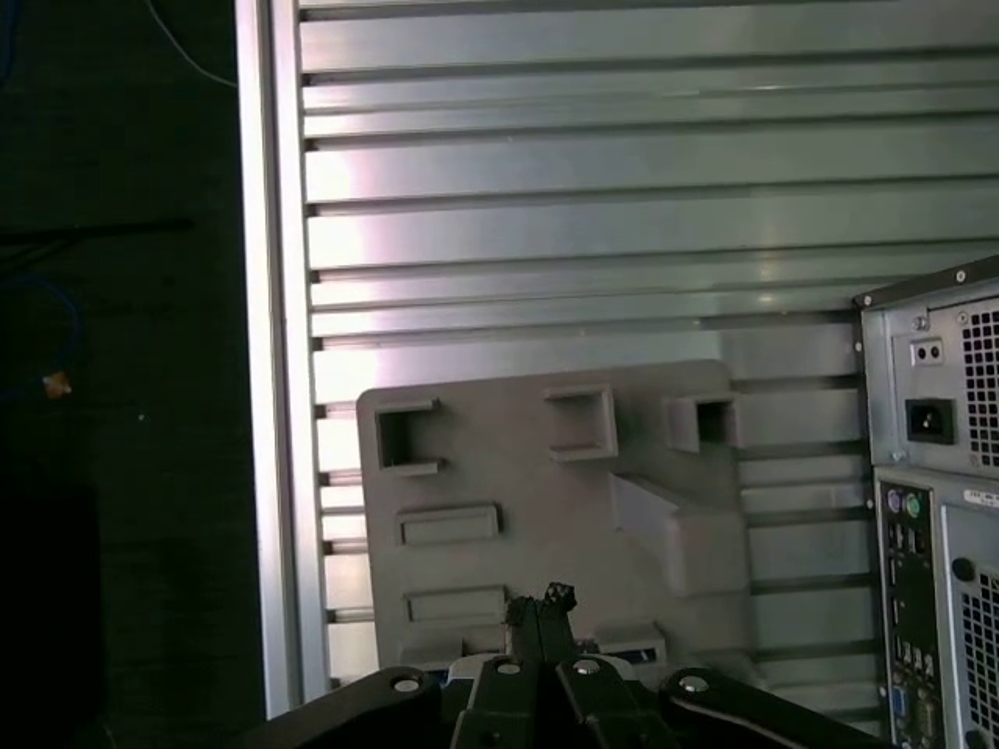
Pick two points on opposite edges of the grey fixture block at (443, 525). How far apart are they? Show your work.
True size ≈ 5.7 cm
Edges: (396, 530), (499, 521)
Apparent size = √((499 − 396)² + (530 − 521)²) = 103 px
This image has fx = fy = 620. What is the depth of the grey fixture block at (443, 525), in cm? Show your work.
Depth = focal length × true size / apparent size = 620 × 5.7 / 103 = 34.3 cm
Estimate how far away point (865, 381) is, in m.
0.368
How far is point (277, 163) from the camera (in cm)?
37.4
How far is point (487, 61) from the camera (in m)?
0.371
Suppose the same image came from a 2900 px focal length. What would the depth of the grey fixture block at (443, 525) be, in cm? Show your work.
Depth = focal length × true size / apparent size = 2900 × 5.7 / 103 = 160.5 cm
